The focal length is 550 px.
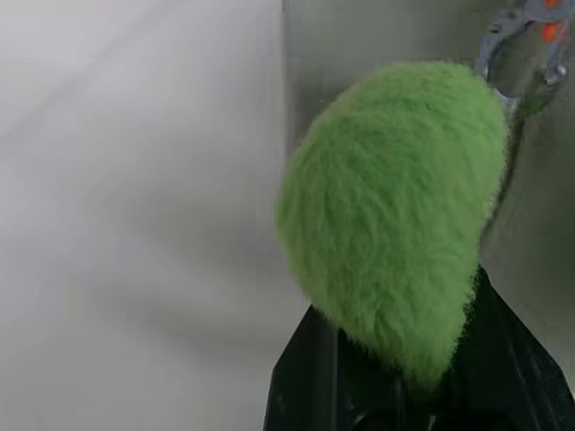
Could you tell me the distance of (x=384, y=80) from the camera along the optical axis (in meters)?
0.068

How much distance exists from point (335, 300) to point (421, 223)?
0.013 metres

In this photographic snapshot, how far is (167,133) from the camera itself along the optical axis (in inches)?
9.27

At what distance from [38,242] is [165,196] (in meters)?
0.051

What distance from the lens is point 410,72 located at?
6.7 cm

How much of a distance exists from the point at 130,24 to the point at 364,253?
245mm

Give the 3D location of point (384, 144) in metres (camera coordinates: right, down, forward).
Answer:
(0.011, -0.008, 0.063)

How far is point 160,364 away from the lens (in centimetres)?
18.5

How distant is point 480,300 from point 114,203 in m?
0.183

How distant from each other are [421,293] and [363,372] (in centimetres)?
1.1

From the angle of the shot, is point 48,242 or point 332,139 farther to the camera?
point 48,242

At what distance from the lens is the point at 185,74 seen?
0.817 feet

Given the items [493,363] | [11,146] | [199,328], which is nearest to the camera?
[493,363]

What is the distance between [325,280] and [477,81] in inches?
1.25

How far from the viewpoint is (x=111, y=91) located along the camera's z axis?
25.3 centimetres

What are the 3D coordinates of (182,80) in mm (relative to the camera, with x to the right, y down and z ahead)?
(-45, -59, 248)

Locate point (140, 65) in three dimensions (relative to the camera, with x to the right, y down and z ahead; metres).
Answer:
(-0.066, -0.068, 0.257)

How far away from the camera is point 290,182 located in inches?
2.75

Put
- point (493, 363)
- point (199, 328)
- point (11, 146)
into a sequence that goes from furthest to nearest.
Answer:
point (11, 146) → point (199, 328) → point (493, 363)

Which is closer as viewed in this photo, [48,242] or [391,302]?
[391,302]

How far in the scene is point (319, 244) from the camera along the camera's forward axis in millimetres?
65

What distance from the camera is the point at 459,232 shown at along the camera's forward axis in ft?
0.209

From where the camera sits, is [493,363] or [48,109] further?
[48,109]
